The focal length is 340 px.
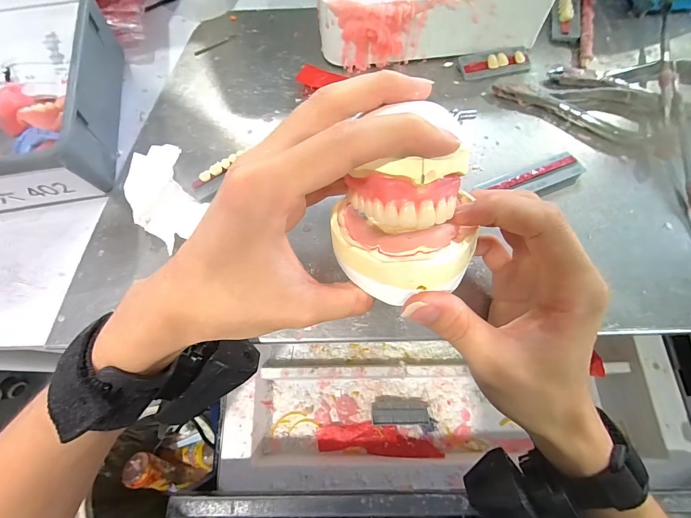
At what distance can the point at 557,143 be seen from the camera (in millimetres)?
270

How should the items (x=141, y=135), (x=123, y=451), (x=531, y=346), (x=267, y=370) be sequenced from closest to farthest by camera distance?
(x=531, y=346), (x=141, y=135), (x=267, y=370), (x=123, y=451)

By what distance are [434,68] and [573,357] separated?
26.2 centimetres

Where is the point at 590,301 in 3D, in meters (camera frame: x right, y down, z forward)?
(0.109, 0.019, 0.151)

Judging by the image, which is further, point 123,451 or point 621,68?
point 123,451

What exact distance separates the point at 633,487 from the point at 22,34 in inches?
20.21

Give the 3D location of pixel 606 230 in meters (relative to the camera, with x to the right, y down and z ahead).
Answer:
(0.189, -0.020, 0.245)

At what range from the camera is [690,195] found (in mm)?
248

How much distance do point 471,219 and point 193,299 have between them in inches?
5.14

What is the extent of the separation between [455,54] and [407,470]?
1.259 feet

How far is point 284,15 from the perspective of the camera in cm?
33.5

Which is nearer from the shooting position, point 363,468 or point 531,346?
point 531,346

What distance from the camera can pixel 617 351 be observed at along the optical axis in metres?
0.367

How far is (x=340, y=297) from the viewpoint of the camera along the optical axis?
0.542 feet

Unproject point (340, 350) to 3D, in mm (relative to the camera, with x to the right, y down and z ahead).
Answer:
(-5, 105, 386)

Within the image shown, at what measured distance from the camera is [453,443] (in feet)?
1.162

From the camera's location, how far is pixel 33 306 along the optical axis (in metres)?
0.241

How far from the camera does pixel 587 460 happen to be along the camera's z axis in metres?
0.174

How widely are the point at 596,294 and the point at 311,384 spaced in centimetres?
29.7

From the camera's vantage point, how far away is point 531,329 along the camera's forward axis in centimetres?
16.2

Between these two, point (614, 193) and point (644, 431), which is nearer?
point (614, 193)

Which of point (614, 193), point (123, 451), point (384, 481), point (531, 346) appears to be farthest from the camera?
point (123, 451)

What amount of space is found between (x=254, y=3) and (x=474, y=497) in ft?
1.497
